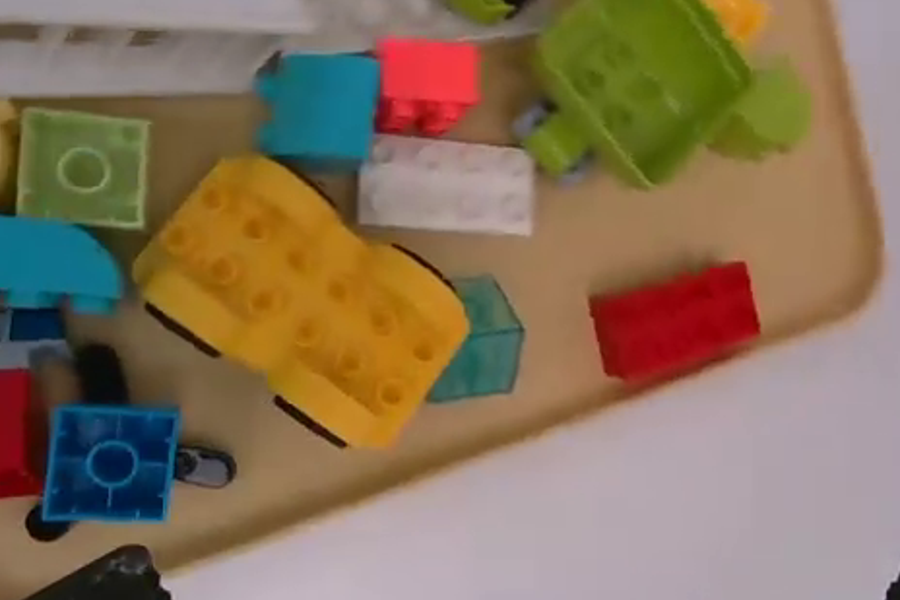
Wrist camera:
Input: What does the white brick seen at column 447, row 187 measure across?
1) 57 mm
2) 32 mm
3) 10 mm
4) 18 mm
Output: 2) 32 mm
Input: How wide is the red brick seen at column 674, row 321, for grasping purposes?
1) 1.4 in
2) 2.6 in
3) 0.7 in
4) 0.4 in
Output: 1) 1.4 in
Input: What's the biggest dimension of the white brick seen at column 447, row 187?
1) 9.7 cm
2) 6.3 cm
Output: 2) 6.3 cm
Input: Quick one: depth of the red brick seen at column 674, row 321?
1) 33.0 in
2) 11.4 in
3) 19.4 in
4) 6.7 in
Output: 2) 11.4 in
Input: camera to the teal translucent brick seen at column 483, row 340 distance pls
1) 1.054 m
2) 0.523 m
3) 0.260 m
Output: 3) 0.260 m
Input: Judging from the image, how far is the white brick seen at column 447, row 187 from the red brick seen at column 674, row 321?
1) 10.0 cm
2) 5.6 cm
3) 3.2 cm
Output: 1) 10.0 cm
